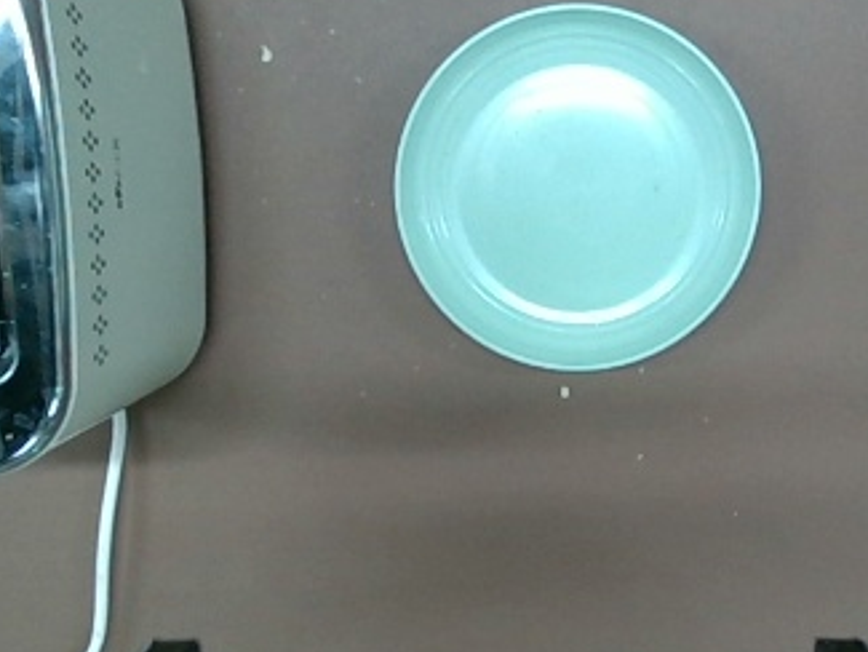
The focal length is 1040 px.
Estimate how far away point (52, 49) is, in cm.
41.0
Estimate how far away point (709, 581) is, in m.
0.613
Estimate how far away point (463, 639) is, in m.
0.617
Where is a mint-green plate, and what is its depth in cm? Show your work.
Pixel: (578, 158)
Opposite edges: (578, 6), (578, 370)
Apparent size = 370 − 6 = 364 px
True size ≈ 19.8 cm
Distance = focal length × true size / apparent size = 1040 × 19.8 / 364 = 56.6 cm
